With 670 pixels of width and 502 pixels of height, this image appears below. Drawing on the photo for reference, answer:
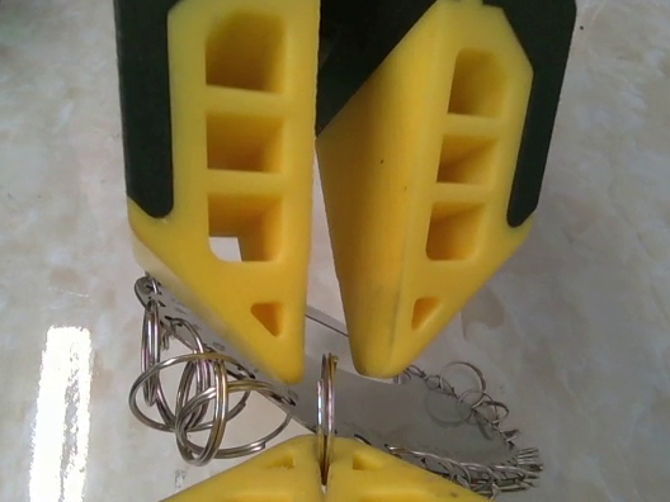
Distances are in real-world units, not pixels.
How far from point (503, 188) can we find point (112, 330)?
0.212 meters

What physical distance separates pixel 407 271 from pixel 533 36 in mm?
43

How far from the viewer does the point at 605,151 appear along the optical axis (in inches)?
13.28

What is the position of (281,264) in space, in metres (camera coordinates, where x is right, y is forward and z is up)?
(-0.008, 0.075, -0.002)

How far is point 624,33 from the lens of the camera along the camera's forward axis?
41.4 cm

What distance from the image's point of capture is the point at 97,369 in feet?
0.751

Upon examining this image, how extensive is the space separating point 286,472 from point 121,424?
6.79 inches

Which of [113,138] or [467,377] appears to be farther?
[113,138]

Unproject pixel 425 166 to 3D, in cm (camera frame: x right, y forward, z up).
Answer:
(1.4, 8.1, 1.3)

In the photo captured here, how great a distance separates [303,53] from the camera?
0.232ft

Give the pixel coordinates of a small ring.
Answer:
(325, 405)

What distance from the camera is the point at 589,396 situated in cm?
24.3

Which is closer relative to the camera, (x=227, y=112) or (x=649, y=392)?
(x=227, y=112)

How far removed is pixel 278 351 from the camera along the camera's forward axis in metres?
0.078

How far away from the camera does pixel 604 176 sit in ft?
1.063

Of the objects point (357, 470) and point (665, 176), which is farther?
point (665, 176)

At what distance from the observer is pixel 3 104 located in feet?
1.035

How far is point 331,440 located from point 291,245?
0.117 ft
